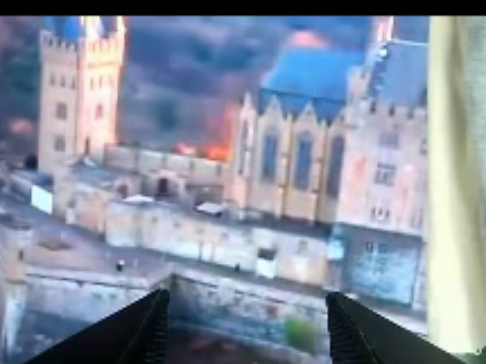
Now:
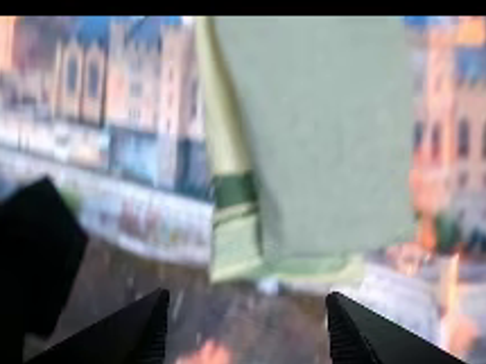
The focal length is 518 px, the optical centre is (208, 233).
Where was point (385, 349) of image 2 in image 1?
on the gripper
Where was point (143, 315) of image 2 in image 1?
on the gripper
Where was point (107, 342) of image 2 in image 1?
on the gripper
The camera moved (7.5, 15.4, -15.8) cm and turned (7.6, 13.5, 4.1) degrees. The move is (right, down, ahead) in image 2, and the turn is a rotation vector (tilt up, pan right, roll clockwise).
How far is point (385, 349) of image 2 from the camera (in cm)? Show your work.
In image 1: it moves with the camera, so can't triangulate
Depth by eye ≈ 13.5 cm
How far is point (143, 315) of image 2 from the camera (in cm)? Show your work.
In image 1: it moves with the camera, so can't triangulate
Depth by eye ≈ 15.1 cm
